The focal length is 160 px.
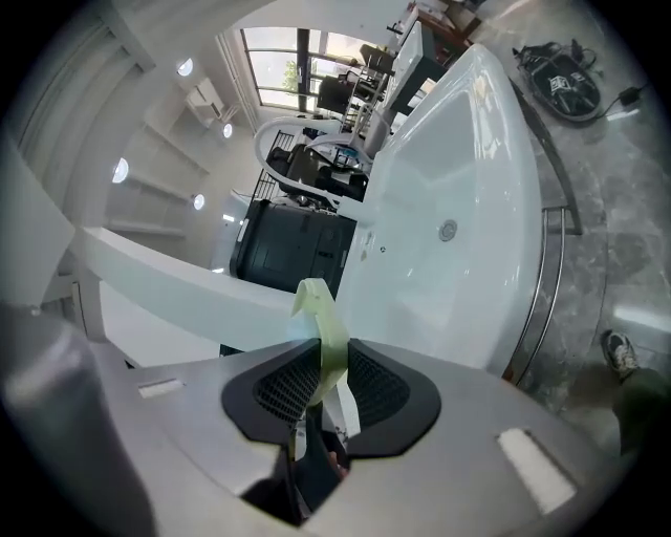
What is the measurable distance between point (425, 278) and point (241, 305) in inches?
23.35

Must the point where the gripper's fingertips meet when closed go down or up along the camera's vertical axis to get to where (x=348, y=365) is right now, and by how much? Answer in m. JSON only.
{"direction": "down", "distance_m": 0.020}

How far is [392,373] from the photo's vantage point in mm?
64

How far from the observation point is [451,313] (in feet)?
0.972

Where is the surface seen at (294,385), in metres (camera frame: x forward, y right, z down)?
(0.077, -0.024, 0.070)

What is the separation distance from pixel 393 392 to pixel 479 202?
0.409 meters

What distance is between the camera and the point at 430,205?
0.405 meters

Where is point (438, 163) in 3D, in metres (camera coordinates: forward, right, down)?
(0.331, 0.266, -0.265)

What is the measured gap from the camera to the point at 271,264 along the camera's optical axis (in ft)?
2.643

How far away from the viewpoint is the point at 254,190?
16.351 feet

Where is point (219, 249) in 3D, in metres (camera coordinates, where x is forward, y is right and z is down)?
(4.764, -4.044, -0.536)

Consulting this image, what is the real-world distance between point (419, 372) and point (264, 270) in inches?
33.47

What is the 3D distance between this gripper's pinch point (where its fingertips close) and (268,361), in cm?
4.6

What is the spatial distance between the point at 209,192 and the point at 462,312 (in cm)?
682.6

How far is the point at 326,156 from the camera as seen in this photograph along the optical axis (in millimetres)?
1185

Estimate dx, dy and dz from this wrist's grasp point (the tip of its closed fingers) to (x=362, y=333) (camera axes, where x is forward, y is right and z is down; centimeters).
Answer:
(33.1, 8.2, 14.6)

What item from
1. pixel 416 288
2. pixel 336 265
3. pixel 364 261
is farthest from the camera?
pixel 336 265

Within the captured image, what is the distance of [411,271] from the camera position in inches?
16.45

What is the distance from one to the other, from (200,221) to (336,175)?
18.785 feet

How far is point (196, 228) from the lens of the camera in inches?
171.23

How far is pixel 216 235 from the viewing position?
4691 millimetres

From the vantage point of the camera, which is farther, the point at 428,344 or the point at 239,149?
the point at 239,149

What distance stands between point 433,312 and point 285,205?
0.926 meters

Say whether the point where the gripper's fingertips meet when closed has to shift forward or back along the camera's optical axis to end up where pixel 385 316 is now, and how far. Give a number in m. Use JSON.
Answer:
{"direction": "forward", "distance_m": 0.305}

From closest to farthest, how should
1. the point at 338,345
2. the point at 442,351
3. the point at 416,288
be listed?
1. the point at 338,345
2. the point at 442,351
3. the point at 416,288

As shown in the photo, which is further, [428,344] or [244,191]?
[244,191]
